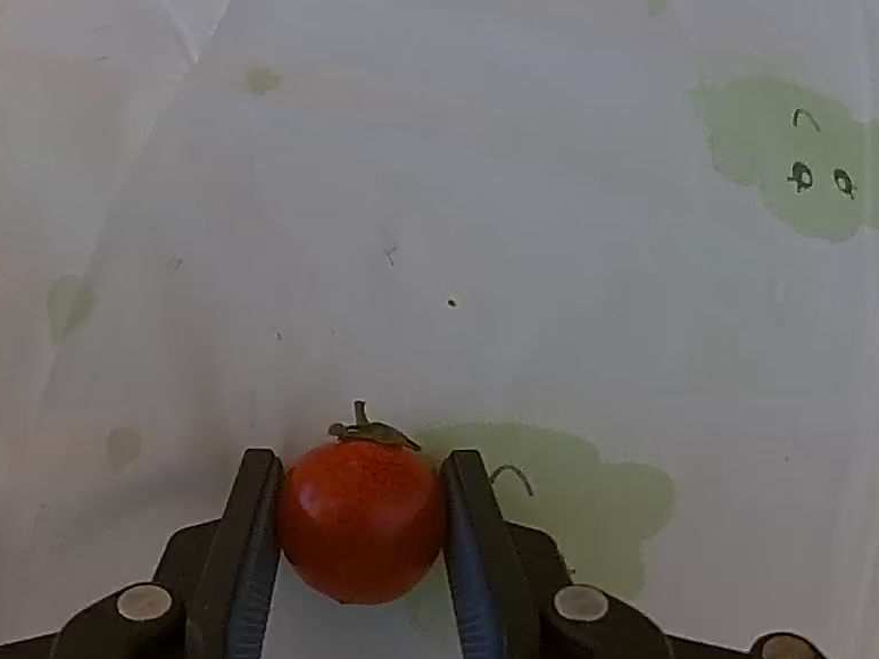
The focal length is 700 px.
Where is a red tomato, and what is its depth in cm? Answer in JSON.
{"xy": [359, 519], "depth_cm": 10.5}
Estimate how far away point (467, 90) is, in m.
0.149
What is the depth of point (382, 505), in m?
0.106
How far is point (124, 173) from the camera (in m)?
0.141
